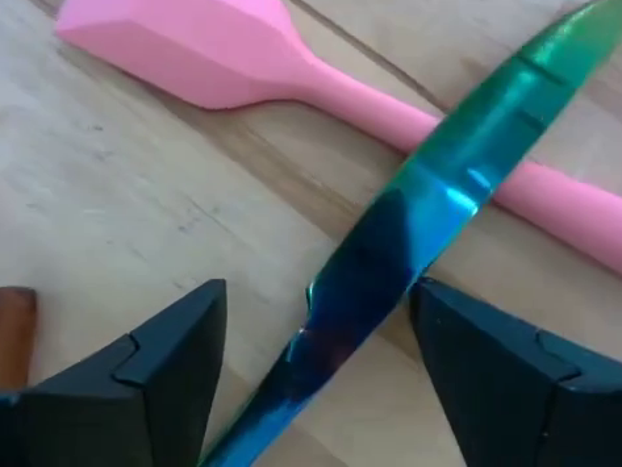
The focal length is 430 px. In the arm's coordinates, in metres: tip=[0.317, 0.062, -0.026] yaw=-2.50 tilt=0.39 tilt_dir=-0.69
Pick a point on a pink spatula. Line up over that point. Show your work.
Pink spatula: at (212, 41)
Spot straight below the gripper: (329, 300)
Offset right in the picture ~ -0.026 m
Offset up in the picture ~ 0.059 m
Picture right, in the arm's axes = (cos(yaw), sin(yaw)) = (cos(-2.50), sin(-2.50)) = (-0.801, -0.598)
Picture up, in the arm's axes = (-sin(yaw), cos(yaw)) = (0.598, -0.801)
Move = offset right * picture right + offset up * picture up = -0.026 * (-0.801, -0.598) + 0.059 * (0.598, -0.801) = (0.056, -0.032) m
New position = tip + move = (0.317, 0.062) + (0.056, -0.032) = (0.373, 0.030) m
Distance to move = sqrt(0.056**2 + (-0.032)**2) = 0.064 m
Lined up before moving (within 0.02 m)? 0.064 >= 0.02, so no
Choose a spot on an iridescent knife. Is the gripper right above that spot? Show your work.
Iridescent knife: at (396, 244)
Spot straight below the gripper: (329, 300)
Offset right in the picture ~ 0.013 m
Offset up in the picture ~ 0.015 m
Picture right, in the arm's axes = (cos(yaw), sin(yaw)) = (cos(-2.50), sin(-2.50)) = (-0.801, -0.598)
Picture up, in the arm's axes = (-sin(yaw), cos(yaw)) = (0.598, -0.801)
Move = offset right * picture right + offset up * picture up = 0.013 * (-0.801, -0.598) + 0.015 * (0.598, -0.801) = (-0.001, -0.020) m
New position = tip + move = (0.317, 0.062) + (-0.001, -0.020) = (0.316, 0.042) m
Distance to move = sqrt((-0.001)**2 + (-0.020)**2) = 0.02002 m
Lined up (within 0.02 m)? 0.02002 >= 0.02, so no
